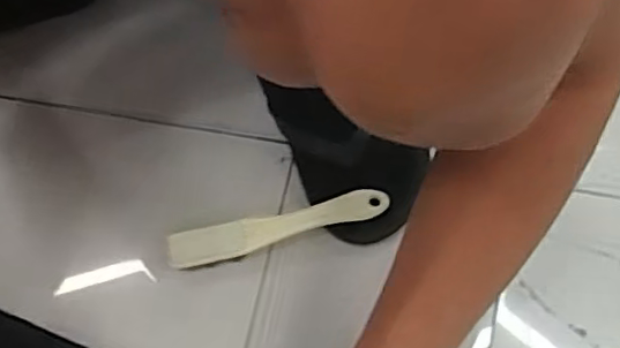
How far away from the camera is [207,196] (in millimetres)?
559

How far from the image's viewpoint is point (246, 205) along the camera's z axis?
554 millimetres

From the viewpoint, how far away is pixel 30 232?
54.9 centimetres

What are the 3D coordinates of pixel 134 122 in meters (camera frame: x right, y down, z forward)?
(-0.151, -0.044, 0.596)

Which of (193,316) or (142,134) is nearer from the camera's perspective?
(193,316)

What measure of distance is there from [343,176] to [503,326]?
0.163 meters

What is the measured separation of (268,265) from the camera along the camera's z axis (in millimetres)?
524

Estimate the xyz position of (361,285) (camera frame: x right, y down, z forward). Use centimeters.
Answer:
(3.8, 8.2, 50.4)

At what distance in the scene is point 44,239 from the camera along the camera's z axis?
547 millimetres

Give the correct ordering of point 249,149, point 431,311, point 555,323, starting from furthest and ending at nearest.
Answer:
1. point 249,149
2. point 555,323
3. point 431,311

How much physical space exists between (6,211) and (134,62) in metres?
0.167

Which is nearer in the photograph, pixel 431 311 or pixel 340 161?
pixel 431 311

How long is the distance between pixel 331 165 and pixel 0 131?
284 mm

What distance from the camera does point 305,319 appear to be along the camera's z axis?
1.629ft

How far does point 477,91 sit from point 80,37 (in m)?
0.528

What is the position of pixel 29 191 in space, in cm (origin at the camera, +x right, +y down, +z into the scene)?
(-22.6, 1.4, 56.5)

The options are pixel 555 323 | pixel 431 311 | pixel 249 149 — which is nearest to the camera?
pixel 431 311

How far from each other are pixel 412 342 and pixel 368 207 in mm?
147

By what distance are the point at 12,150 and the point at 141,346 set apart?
20.9 centimetres

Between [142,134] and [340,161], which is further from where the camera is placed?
[142,134]

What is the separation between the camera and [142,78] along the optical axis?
614 mm

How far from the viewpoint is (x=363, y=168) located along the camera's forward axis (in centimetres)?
52.0

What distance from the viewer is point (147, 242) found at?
53.7cm
